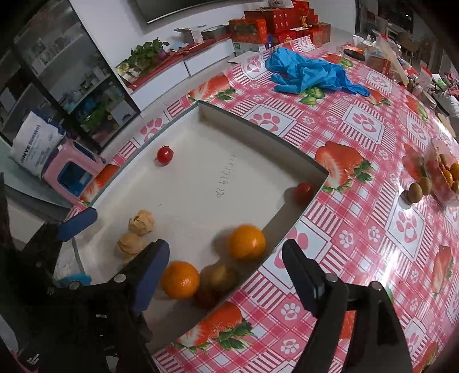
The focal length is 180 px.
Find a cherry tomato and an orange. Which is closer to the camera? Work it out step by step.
Cherry tomato: at (165, 154), depth: about 22.3 cm
Orange: at (180, 277), depth: about 13.9 cm
Comparison: 13.9 < 22.3
Answer: orange
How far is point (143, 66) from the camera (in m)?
1.09
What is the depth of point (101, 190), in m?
0.21
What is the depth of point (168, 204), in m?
0.21
